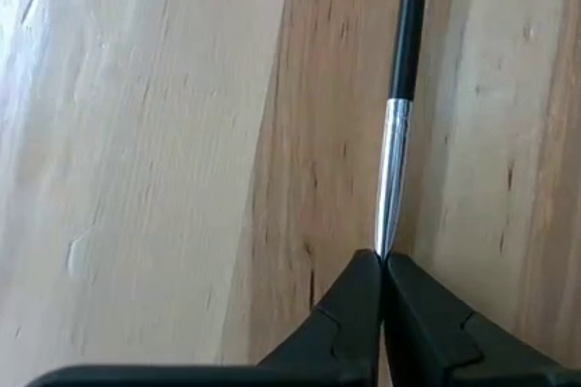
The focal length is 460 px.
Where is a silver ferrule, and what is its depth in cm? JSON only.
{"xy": [394, 149], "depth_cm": 9.8}
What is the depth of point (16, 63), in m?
0.12
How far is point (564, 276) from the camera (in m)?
0.09
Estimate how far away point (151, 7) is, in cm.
11.1
